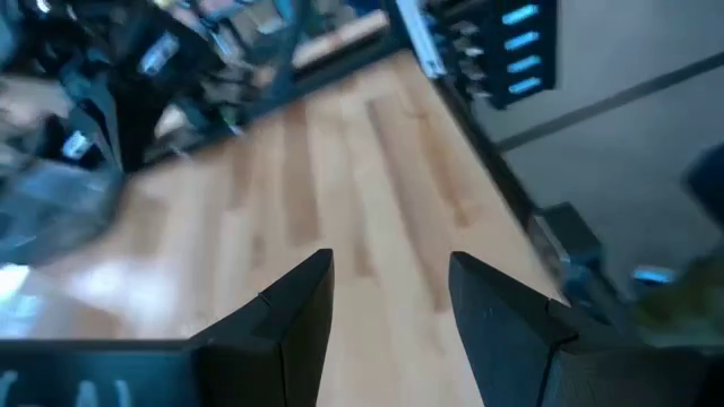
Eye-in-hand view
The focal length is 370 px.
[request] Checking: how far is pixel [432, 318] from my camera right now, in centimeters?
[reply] 29.2 cm or so.
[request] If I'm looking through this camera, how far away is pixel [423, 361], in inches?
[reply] 10.8 in or so.
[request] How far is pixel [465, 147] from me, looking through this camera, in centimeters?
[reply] Around 39.5 cm.
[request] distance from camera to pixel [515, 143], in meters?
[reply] I'd estimate 1.516 m.
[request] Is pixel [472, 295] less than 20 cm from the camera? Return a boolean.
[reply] true
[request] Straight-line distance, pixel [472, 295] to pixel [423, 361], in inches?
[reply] Around 8.2 in.
